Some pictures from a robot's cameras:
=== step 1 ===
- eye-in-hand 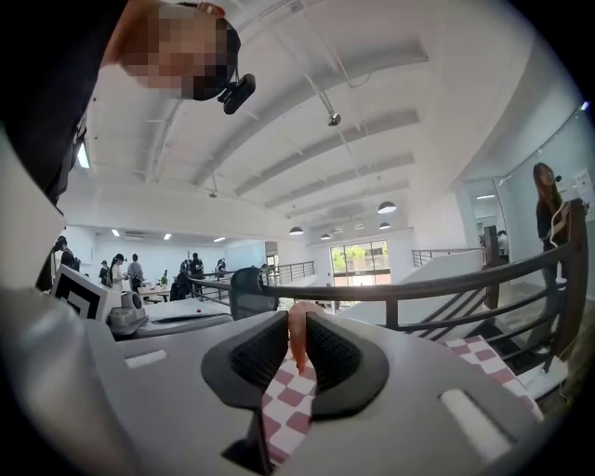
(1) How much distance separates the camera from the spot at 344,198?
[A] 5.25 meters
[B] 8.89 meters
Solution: A
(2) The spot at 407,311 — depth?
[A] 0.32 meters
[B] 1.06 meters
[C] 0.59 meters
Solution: C
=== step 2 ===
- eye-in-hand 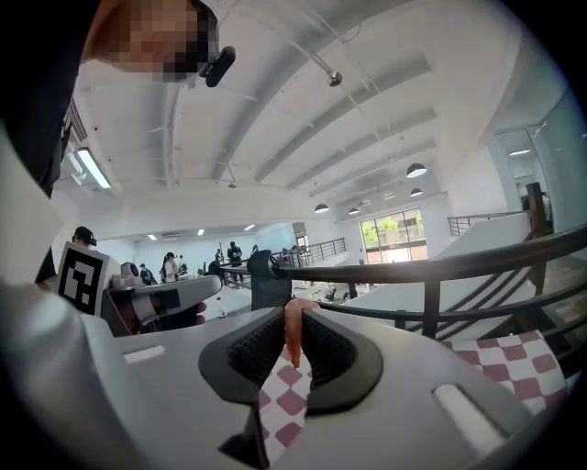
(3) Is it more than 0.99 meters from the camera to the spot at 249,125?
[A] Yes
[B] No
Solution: A
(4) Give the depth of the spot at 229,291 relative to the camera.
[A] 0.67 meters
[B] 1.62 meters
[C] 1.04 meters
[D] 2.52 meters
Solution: B
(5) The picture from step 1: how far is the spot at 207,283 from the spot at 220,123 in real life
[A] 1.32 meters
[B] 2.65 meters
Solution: B
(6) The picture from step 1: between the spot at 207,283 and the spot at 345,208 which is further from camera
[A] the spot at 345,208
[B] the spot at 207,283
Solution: A
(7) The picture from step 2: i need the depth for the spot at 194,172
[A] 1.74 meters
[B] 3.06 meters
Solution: B
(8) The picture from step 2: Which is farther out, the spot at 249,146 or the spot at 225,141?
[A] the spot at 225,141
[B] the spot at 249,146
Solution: B
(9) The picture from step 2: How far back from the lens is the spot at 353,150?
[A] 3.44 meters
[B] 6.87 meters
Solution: A
